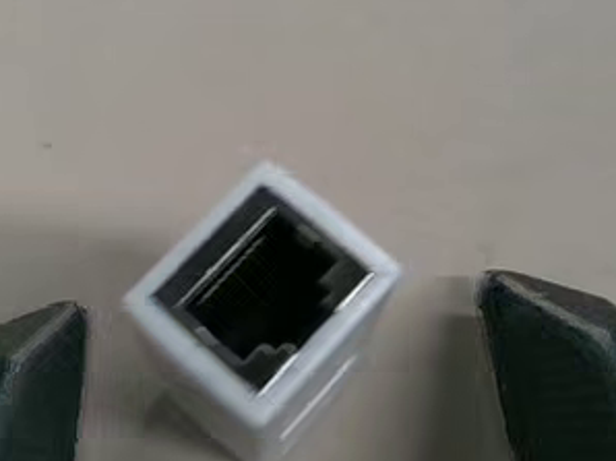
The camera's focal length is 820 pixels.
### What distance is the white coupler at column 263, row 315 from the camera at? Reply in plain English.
Somewhere near 92 millimetres.

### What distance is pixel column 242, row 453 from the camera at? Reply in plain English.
Estimated at 93 millimetres.

